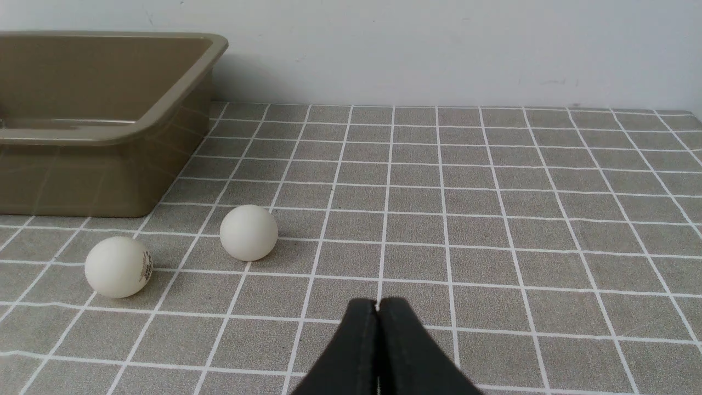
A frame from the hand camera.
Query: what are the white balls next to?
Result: they're next to a brown bin on the left.
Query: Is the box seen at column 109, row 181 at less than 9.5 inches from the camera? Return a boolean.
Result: False
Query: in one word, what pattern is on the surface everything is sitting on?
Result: grid
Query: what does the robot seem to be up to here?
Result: it looks like it's going to pick up the white balls, maybe to put them in the brown bin.
